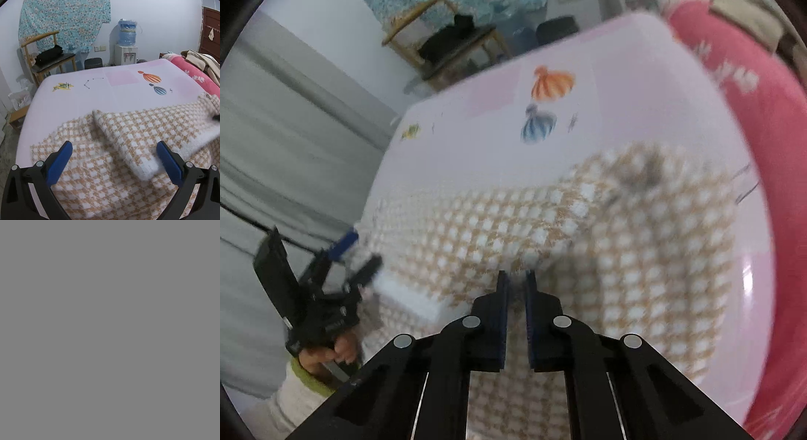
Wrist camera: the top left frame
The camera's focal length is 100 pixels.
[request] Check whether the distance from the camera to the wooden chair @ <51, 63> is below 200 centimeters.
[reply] yes
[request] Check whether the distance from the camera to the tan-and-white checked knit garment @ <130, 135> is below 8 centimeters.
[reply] no
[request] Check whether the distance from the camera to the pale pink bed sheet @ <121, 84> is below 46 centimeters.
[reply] yes
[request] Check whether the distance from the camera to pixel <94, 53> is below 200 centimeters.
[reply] yes
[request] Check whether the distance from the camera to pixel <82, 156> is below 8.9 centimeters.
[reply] no
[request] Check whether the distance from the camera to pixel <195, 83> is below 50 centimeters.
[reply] yes
